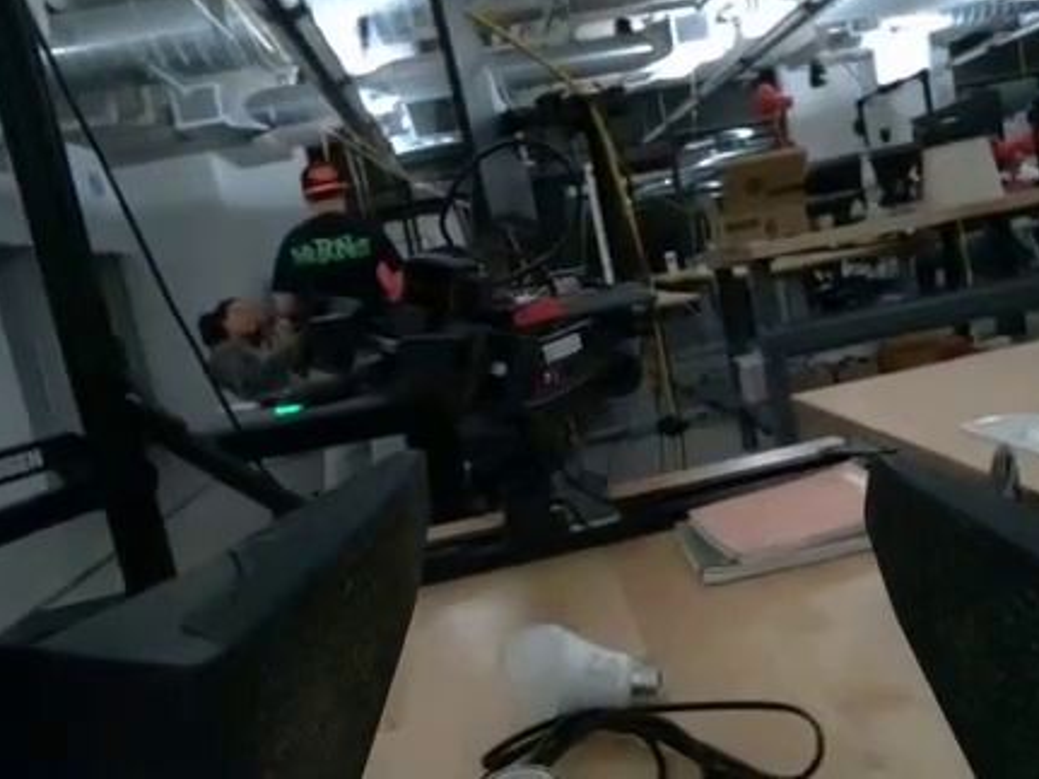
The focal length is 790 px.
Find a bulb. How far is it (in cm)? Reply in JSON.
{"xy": [572, 674], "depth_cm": 46.1}
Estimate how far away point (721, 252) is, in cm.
259.5
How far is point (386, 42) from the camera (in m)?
5.278
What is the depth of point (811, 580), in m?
0.599
